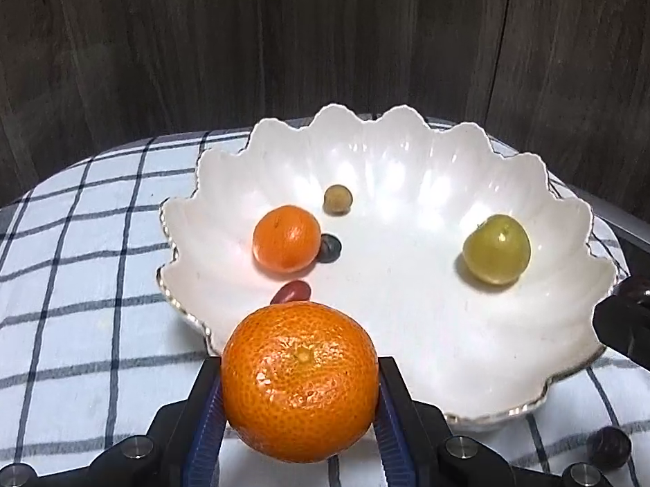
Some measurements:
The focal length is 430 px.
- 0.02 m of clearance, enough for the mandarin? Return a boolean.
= false
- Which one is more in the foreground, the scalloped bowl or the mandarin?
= mandarin
